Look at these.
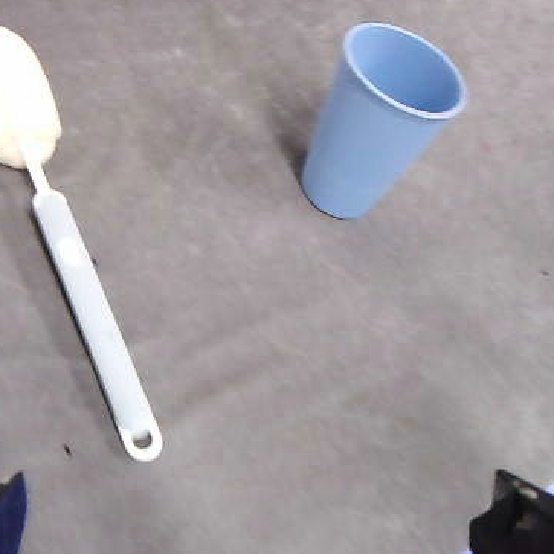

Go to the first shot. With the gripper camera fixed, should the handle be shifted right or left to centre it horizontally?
right

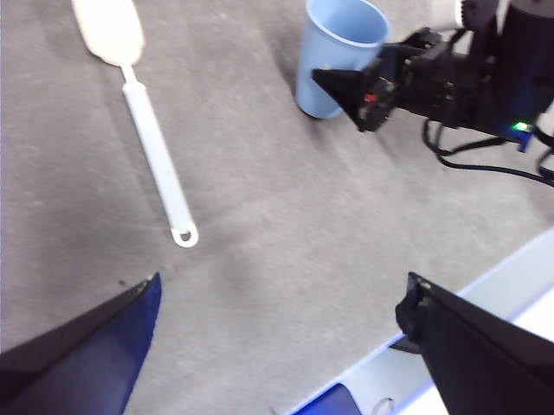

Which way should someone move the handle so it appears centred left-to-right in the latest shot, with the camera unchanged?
right

